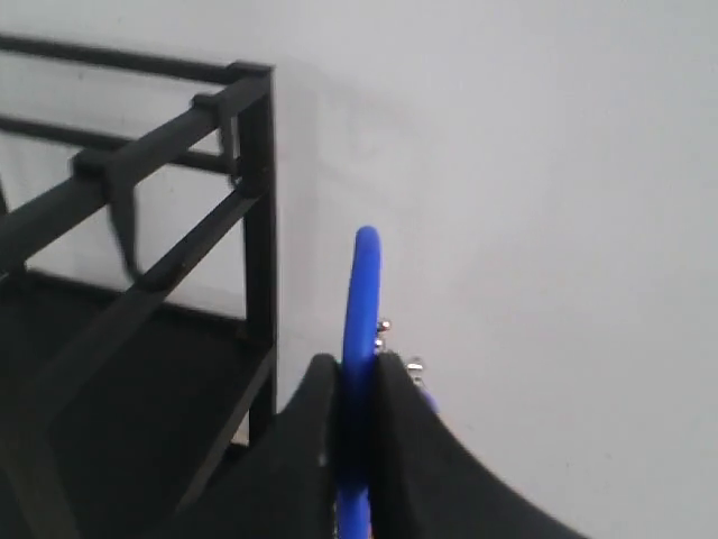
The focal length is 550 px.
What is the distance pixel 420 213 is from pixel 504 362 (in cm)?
13.0

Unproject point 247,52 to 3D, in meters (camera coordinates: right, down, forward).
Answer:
(-0.070, -0.122, 0.351)

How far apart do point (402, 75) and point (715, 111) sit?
6.49 inches

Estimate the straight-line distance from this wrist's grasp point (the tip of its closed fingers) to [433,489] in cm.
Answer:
5.2

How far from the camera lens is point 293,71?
0.347m

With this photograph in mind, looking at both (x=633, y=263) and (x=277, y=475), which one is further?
(x=633, y=263)

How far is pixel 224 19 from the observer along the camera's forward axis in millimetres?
345

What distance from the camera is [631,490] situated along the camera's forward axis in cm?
42.4

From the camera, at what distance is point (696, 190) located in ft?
1.003

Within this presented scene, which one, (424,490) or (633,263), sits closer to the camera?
(424,490)

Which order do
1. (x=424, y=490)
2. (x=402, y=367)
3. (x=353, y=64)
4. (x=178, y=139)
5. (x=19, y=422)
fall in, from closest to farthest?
(x=424, y=490)
(x=402, y=367)
(x=19, y=422)
(x=178, y=139)
(x=353, y=64)

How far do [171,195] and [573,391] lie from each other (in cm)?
32.9

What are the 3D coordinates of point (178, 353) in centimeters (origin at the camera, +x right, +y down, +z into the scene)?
(-12.7, 7.7, 39.5)

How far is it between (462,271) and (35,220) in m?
0.275

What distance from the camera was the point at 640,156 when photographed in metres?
0.307

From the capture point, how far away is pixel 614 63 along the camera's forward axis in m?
0.289

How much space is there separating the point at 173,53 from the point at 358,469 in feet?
1.096

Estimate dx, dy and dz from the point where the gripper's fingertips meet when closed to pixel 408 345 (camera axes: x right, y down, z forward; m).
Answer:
(0.040, 0.046, 0.308)

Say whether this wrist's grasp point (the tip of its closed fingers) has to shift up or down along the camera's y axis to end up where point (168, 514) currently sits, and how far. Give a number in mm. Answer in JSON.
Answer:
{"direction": "down", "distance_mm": 109}

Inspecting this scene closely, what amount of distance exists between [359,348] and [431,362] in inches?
13.07

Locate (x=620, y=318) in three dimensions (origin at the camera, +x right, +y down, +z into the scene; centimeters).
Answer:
(16.9, 4.7, 35.8)

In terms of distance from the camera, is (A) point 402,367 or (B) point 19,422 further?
(B) point 19,422

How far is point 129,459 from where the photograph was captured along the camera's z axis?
32.0 cm

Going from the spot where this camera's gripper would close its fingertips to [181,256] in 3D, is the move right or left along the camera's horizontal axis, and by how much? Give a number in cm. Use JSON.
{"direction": "left", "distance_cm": 7.6}

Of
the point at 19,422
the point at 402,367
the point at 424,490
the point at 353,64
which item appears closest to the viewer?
the point at 424,490

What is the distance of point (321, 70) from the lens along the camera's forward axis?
0.341 metres

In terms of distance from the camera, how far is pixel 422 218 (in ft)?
1.213
